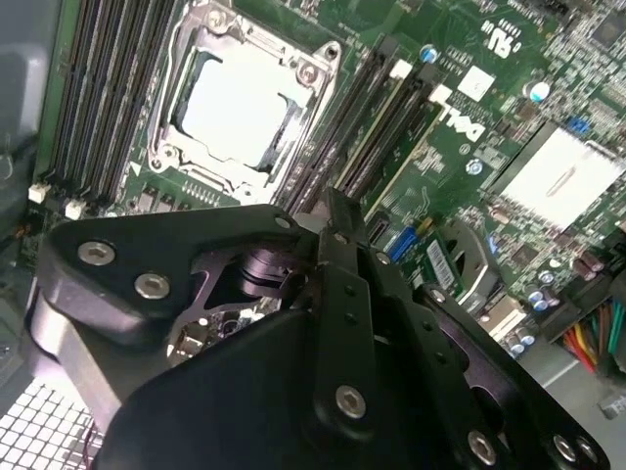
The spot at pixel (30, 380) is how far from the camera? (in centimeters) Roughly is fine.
It's about 21 cm away.
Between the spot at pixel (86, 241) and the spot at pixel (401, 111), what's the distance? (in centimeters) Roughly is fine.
Around 15 cm.
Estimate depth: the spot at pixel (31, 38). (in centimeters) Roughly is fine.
That's 17 cm.
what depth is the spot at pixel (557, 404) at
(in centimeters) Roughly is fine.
The camera is 10 cm from the spot at pixel (557, 404).
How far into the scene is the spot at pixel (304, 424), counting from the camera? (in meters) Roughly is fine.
0.06 m from the camera.
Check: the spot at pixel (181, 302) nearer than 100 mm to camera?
Yes
